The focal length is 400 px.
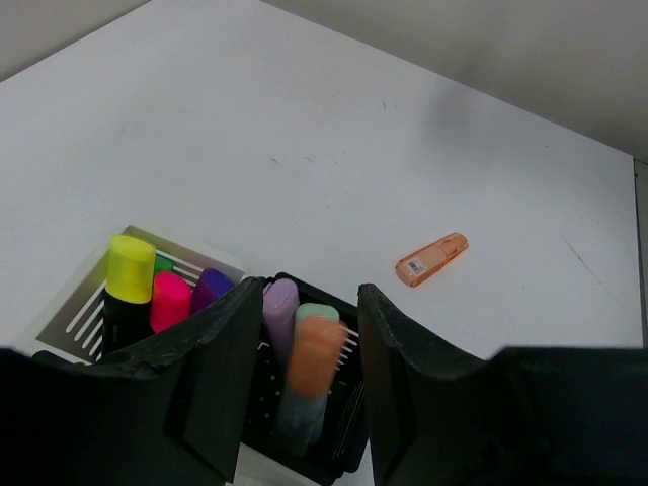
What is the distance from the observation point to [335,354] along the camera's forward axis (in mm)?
183

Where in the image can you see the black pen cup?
[339,446]

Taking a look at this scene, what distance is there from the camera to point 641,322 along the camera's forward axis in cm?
38.4

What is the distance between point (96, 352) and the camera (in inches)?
9.36

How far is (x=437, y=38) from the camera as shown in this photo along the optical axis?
59.2 cm

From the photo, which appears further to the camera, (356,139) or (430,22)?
(430,22)

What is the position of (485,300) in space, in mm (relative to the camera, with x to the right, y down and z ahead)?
(149, 50, 366)

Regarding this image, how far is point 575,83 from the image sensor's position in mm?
558

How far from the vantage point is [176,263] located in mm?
234

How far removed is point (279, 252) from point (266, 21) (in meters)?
0.399

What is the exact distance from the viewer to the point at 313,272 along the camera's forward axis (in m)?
0.352

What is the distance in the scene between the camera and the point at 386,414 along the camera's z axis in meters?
0.089

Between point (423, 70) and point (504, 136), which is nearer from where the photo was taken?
point (504, 136)

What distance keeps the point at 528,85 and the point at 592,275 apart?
32.3cm

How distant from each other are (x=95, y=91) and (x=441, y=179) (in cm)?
39.7

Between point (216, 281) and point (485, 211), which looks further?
point (485, 211)

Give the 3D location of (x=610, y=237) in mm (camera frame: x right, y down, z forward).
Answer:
(321, -10, 442)

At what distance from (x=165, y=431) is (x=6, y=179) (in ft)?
1.300
